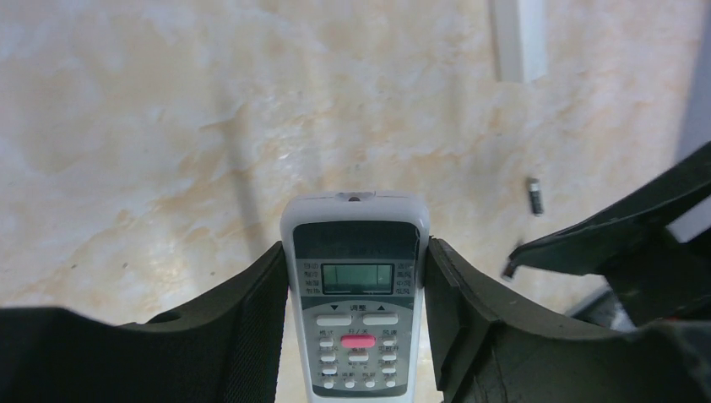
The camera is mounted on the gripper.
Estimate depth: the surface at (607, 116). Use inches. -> 15.9
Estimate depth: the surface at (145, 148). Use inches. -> 6.9
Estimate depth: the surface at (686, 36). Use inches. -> 18.2
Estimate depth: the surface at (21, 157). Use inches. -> 6.1
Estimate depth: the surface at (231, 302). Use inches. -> 3.3
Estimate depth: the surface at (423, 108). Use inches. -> 10.3
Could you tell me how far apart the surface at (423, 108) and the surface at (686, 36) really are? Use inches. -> 18.0
